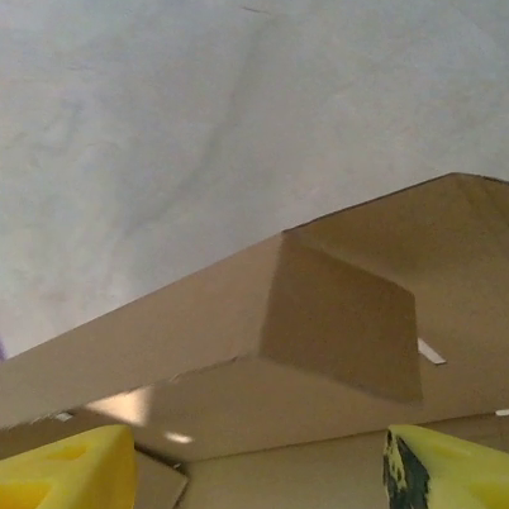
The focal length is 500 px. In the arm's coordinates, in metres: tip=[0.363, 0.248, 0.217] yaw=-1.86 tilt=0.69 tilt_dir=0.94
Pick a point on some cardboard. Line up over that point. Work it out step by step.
Cardboard: pixel (308, 503)
Where the gripper would land: (344, 383)
Offset right in the image ≈ -0.058 m
Offset up in the image ≈ -0.116 m
Image right, in the arm's axes = (cos(yaw), sin(yaw)) = (cos(-1.86), sin(-1.86)) = (-0.285, -0.958)
Image up, in the arm's axes = (-sin(yaw), cos(yaw)) = (0.958, -0.285)
Move = offset right × image right + offset up × image up = -0.058 × (-0.285, -0.958) + (-0.116) × (0.958, -0.285) = (-0.095, 0.089) m
New position = tip + move = (0.363, 0.248) + (-0.095, 0.089) = (0.268, 0.337) m
Length of the move = √((-0.095)² + 0.089²) = 0.130 m
Lined up before moving (within 0.02 m)? 0.130 ≥ 0.02, so no
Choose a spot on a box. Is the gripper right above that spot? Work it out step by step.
Box: pixel (285, 345)
Where the gripper would land: (344, 383)
Offset right in the image ≈ -0.008 m
Offset up in the image ≈ 0.012 m
Image right, in the arm's axes = (cos(yaw), sin(yaw)) = (cos(-1.86), sin(-1.86)) = (-0.285, -0.958)
Image up, in the arm's axes = (-sin(yaw), cos(yaw)) = (0.958, -0.285)
Move = offset right × image right + offset up × image up = -0.008 × (-0.285, -0.958) + 0.012 × (0.958, -0.285) = (0.014, 0.004) m
New position = tip + move = (0.363, 0.248) + (0.014, 0.004) = (0.377, 0.252) m
Length of the move = √(0.014² + 0.004²) = 0.015 m
Lined up (within 0.02 m)? 0.015 < 0.02, so yes
